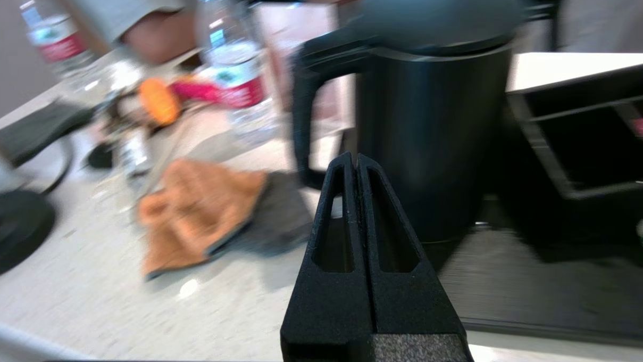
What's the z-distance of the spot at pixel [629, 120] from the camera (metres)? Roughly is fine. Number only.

0.29

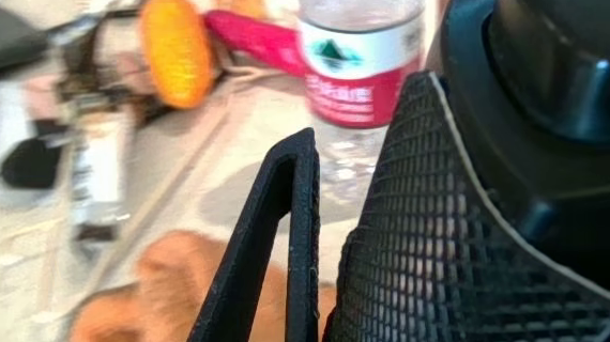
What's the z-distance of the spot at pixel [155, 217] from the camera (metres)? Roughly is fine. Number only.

0.41

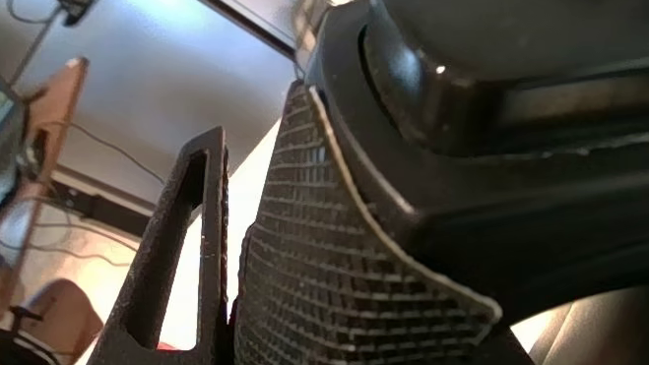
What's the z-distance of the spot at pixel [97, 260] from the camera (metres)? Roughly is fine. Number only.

1.67

